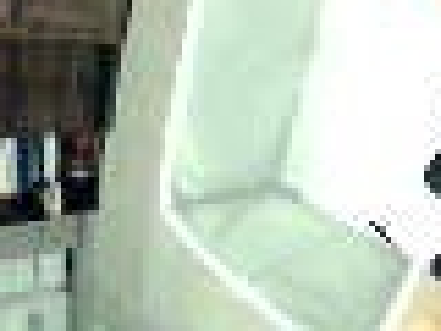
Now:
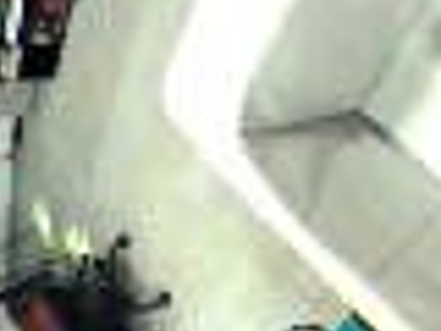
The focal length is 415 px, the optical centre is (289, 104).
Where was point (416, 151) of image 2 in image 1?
[321, 207]
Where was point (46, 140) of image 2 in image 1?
[97, 269]
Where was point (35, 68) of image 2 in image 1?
[77, 203]
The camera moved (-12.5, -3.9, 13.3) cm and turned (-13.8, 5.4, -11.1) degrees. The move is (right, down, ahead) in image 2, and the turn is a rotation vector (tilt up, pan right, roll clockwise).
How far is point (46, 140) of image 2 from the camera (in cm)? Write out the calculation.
Same point in image 1: (97, 269)
Lens distortion: too large to triangulate
Estimated depth ≈ 264.0 cm
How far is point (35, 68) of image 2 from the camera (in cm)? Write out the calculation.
Same point in image 1: (77, 203)
Lens distortion: too large to triangulate
Estimated depth ≈ 236.0 cm
